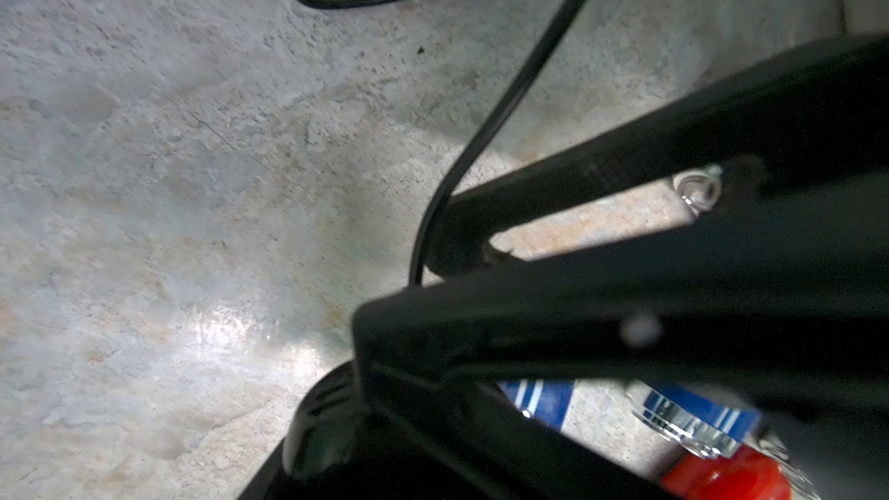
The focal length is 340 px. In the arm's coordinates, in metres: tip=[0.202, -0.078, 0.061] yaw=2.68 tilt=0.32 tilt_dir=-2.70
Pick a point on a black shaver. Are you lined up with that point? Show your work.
Black shaver: at (327, 432)
Where the gripper would land: (381, 352)
Error right in the picture ≈ -0.021 m
Error up in the picture ≈ 0.014 m (measured parallel to the ground, though from here the point appears below the landing spot)
Picture right, in the arm's axes = (cos(yaw), sin(yaw)) = (cos(2.68), sin(2.68)) = (-0.895, 0.445)
Picture up, in the arm's axes = (-sin(yaw), cos(yaw)) = (-0.445, -0.895)
Move = error right × picture right + error up × picture up = -0.021 × (-0.895, 0.445) + 0.014 × (-0.445, -0.895) = (0.013, -0.022) m
Target = tip + move = (0.202, -0.078) + (0.013, -0.022) = (0.215, -0.100) m
Length of the move = √(0.013² + (-0.022)²) = 0.026 m
Lined up (within 0.02 m)? 0.026 ≥ 0.02, so no
